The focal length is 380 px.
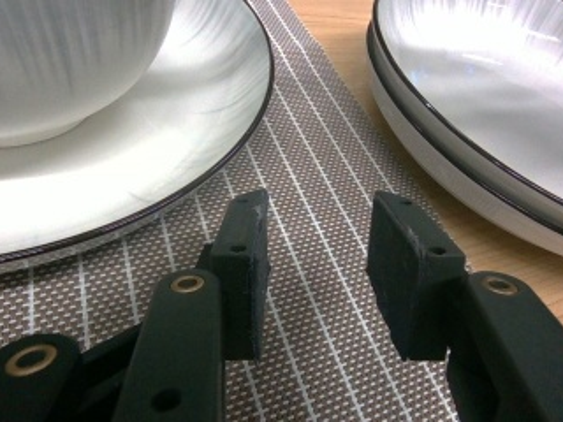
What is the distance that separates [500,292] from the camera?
5.1 cm

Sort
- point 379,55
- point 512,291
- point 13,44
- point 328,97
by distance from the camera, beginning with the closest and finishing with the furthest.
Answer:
point 512,291 < point 13,44 < point 379,55 < point 328,97

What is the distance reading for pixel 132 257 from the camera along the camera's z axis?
11.6 centimetres

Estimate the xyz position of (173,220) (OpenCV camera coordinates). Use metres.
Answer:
(-0.036, 0.003, 0.127)

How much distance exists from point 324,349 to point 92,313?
66 mm

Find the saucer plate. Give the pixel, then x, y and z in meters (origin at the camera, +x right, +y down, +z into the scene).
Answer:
(88, 176), at (-0.061, -0.011, 0.122)

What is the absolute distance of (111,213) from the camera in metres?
0.11

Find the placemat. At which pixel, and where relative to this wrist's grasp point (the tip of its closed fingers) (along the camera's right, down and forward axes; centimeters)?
[326,264], offset (0.4, 1.0, 1.5)

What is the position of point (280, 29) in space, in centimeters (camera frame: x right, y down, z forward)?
(0.0, -10.3, 21.6)

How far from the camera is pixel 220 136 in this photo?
131 mm

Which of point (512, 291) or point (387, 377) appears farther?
point (387, 377)

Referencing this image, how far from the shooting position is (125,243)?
0.12m

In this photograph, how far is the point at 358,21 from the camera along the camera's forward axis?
240 mm

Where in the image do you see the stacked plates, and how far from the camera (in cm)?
(528, 132), 18.5 cm

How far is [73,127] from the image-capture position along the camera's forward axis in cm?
12.9

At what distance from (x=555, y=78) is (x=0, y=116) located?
0.854 ft

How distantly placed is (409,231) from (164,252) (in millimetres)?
79

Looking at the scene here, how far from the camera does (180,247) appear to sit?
0.399 ft

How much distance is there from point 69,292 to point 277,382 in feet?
0.21

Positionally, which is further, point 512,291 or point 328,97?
point 328,97
